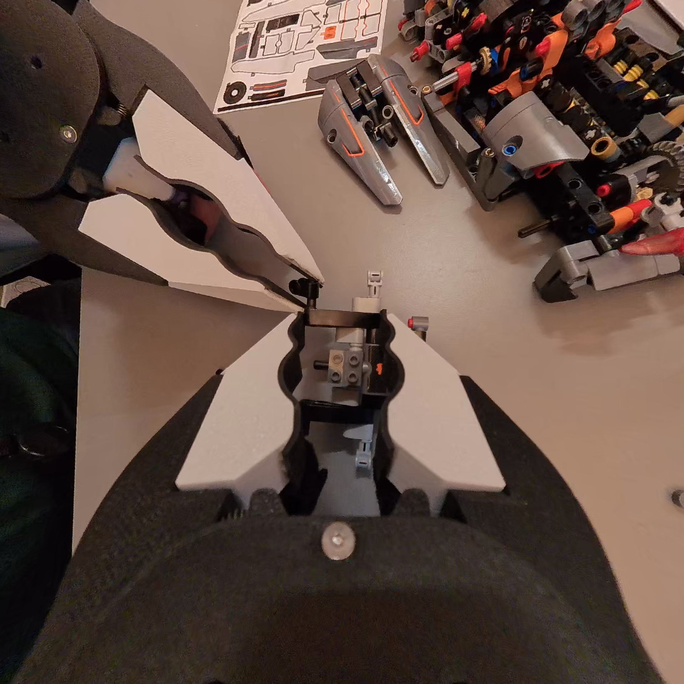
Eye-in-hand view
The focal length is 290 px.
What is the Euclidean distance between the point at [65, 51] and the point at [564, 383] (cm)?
About 25cm
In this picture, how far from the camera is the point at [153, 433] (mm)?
About 196mm
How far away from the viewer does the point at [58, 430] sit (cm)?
About 22cm
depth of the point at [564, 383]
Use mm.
About 146mm
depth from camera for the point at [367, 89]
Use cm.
About 20cm
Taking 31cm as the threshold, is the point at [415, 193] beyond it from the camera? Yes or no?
No
